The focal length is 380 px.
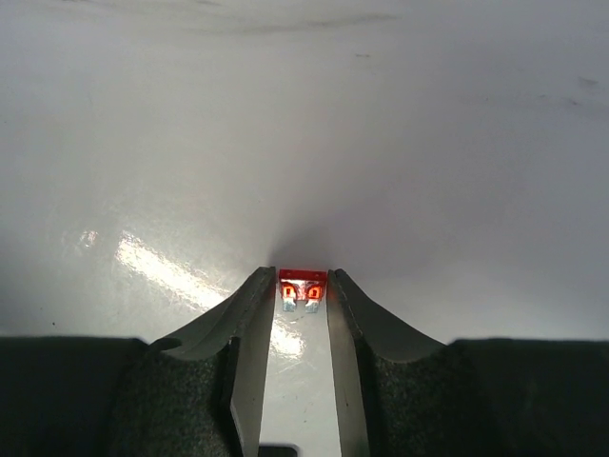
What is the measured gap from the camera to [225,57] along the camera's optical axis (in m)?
0.127

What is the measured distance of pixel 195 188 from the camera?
14.2 cm

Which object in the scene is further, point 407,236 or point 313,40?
point 407,236

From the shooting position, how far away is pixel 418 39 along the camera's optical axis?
12.4cm

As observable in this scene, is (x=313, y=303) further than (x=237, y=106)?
Yes

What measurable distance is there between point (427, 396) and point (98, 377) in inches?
1.33

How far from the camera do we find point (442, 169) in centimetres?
13.8

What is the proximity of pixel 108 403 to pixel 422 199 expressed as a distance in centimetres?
12.9

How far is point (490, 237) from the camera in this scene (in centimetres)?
14.6

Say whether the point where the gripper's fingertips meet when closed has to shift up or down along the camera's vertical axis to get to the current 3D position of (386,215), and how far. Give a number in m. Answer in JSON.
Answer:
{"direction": "up", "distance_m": 0.024}

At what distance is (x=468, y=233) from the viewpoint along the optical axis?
0.146m

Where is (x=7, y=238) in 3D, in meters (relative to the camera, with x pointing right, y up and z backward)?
(-0.121, -0.003, -0.149)

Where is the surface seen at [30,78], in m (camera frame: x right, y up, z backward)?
(-0.097, 0.054, -0.130)

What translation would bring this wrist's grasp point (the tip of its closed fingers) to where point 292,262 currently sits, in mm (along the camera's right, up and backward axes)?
(0, 5, -2)

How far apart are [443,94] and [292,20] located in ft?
0.188

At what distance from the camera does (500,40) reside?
12.4cm

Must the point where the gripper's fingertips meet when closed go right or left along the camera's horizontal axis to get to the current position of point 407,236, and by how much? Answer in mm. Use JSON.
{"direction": "right", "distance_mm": 45}

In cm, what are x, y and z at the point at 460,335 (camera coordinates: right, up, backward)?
(6.6, -4.5, -16.0)

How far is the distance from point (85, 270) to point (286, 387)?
10.1 centimetres

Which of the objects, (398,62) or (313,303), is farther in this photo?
(313,303)

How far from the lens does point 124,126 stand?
13.5 cm

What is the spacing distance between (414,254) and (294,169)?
0.190 ft

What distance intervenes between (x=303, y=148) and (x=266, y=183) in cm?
1.9

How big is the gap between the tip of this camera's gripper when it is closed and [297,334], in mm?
30

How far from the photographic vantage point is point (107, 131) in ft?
0.444
